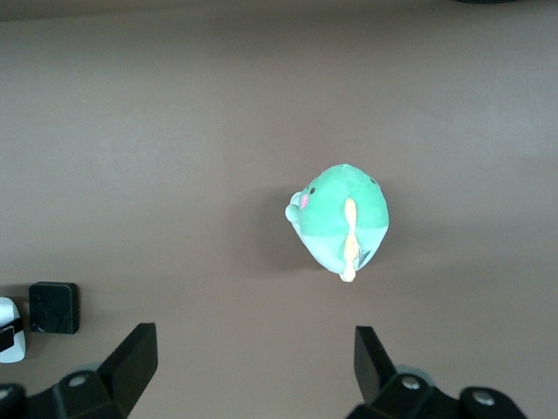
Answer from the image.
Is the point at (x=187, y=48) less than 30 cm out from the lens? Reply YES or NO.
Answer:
NO
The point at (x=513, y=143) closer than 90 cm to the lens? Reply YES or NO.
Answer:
YES
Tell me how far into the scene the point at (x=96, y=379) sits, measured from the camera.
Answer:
11.0 cm
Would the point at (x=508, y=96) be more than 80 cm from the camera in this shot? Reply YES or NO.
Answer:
NO
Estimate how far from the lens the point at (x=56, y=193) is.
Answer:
54.8 cm
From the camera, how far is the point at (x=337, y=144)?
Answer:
52.9 cm
